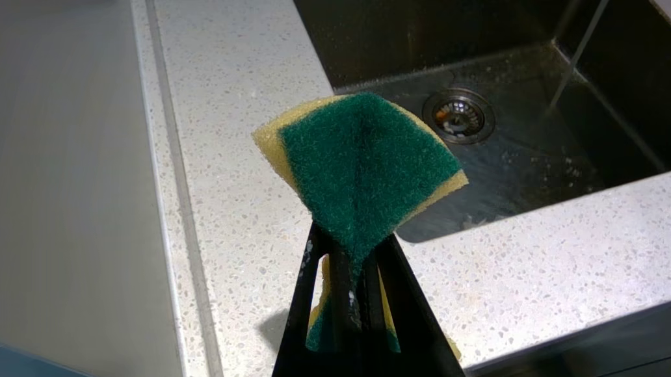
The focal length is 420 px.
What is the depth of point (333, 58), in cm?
66.3
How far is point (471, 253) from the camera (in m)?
0.32
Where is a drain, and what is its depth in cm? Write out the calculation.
Location: (457, 114)
Edge pixels: (437, 93), (484, 139)
Apparent span = sqrt((484 - 437)^2 + (139 - 93)^2) = 66 px
True span ≈ 11.3 cm
Distance from the camera = focal length * true span / apparent span = 420 * 11.3 / 66 = 71.9 cm
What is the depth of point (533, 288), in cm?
30.5
